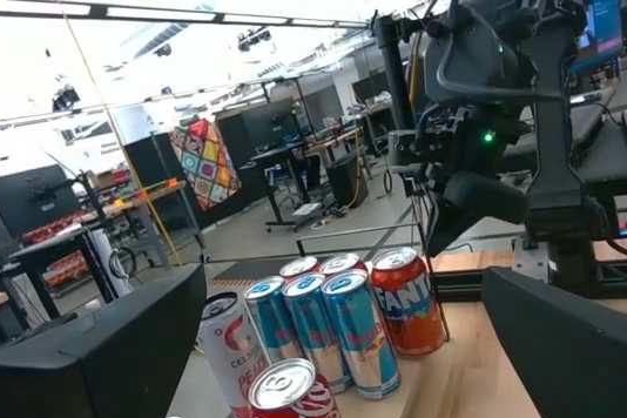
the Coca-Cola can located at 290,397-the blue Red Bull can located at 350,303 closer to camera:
Coca-Cola can
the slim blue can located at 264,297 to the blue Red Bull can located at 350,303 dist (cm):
11.0
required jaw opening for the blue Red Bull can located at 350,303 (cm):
4.8
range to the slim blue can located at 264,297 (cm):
44.1
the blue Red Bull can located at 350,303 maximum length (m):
0.140
